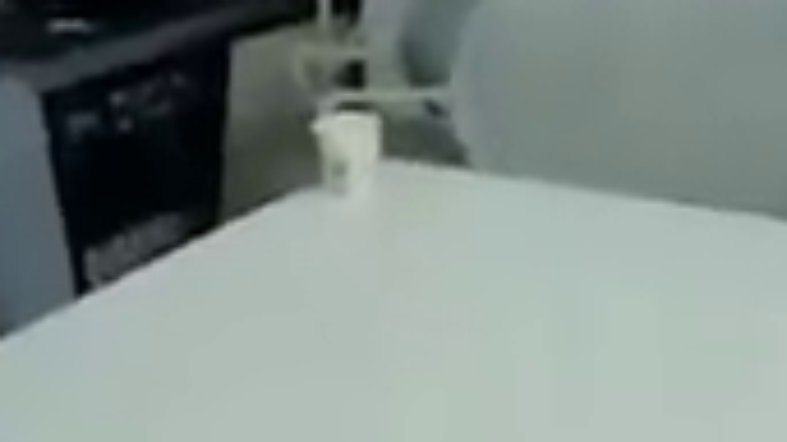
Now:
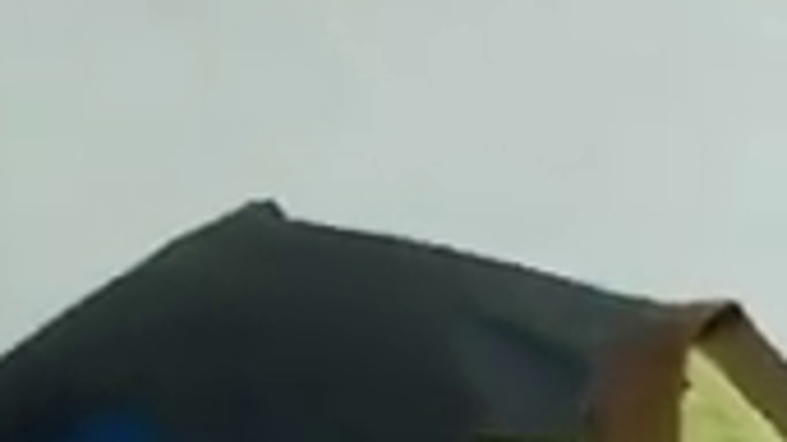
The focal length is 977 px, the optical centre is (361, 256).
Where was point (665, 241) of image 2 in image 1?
out of view
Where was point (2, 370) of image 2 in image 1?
out of view
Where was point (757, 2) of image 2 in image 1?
out of view
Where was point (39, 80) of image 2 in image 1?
out of view
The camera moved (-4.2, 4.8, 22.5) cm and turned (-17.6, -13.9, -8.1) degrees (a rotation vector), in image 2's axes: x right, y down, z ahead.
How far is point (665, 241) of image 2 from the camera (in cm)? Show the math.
Match in image 1: out of view, so can't triangulate
Depth ≈ 25.9 cm
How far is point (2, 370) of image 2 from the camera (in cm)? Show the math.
Match in image 1: out of view, so can't triangulate
Depth ≈ 22.2 cm
